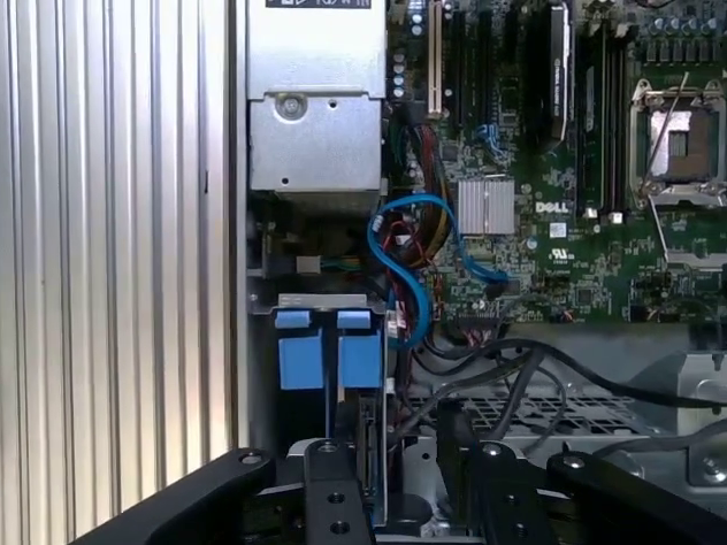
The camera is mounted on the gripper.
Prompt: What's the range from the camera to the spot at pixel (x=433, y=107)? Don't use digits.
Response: thirty-five centimetres

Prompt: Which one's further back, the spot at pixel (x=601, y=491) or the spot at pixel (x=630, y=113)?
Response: the spot at pixel (x=630, y=113)

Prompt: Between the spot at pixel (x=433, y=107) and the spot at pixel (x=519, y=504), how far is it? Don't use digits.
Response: thirty-one centimetres

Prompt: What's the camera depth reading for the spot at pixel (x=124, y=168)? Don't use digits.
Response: thirty-seven centimetres

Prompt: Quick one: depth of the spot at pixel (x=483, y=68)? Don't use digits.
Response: thirty-six centimetres

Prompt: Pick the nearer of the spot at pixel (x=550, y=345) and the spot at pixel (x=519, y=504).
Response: the spot at pixel (x=519, y=504)

